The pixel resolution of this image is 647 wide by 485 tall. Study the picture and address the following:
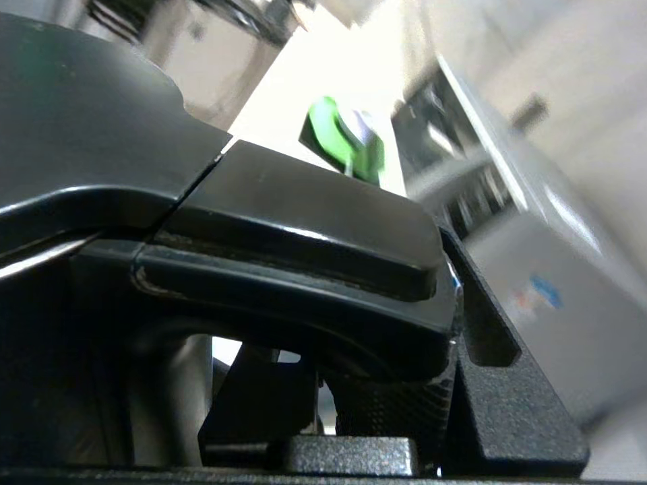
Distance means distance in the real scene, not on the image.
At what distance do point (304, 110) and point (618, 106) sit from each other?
0.619 m

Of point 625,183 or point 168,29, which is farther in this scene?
point 168,29

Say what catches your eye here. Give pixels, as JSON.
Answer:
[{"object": "kettle", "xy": [38, 134]}]

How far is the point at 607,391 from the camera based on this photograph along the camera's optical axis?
50.5 centimetres

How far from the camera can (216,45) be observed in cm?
135.9

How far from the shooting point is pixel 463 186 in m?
0.463

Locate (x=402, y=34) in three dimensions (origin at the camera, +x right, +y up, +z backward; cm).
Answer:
(23.6, 62.4, -129.0)

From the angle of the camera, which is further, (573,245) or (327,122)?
(327,122)

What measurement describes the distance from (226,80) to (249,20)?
1.058ft

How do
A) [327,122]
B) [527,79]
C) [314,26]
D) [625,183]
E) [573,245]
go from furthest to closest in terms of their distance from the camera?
1. [314,26]
2. [527,79]
3. [327,122]
4. [625,183]
5. [573,245]

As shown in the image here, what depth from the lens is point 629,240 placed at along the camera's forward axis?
64.5 cm

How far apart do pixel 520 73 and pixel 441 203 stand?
947mm

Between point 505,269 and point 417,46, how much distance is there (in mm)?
1097

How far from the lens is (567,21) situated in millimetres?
1125

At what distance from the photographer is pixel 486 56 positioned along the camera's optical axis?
1.301 metres

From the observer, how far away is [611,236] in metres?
0.655

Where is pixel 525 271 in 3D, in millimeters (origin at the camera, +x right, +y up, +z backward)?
(193, -27, -408)

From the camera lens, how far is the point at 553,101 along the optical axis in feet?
3.271
